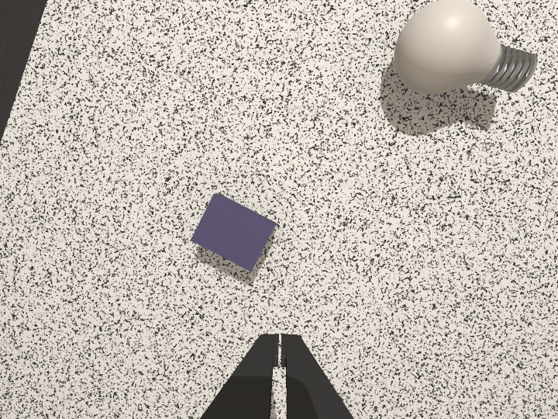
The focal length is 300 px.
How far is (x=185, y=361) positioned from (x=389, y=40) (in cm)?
30.6

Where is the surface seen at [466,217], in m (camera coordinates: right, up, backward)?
(0.150, -0.006, -0.238)

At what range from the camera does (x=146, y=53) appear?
24.1 centimetres

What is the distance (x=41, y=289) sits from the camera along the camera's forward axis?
0.247 metres

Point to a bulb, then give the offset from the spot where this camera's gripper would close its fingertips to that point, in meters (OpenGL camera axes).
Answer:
(457, 51), offset (0.109, 0.146, -0.068)

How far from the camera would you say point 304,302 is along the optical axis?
0.794 ft

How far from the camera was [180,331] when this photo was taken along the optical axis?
0.803 ft

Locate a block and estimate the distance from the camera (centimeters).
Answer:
(233, 231), 21.6 centimeters

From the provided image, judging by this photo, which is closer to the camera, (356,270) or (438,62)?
(438,62)

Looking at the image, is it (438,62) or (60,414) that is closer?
(438,62)

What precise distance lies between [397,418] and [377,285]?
4.30 inches

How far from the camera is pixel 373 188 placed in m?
0.239

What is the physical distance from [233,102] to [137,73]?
3.22 inches

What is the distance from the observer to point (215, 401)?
7.1cm

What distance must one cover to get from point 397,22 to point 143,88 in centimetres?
20.9

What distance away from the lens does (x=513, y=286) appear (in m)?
0.238

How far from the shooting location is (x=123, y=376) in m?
0.247

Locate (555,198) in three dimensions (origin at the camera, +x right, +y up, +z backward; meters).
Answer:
(0.218, 0.009, -0.236)
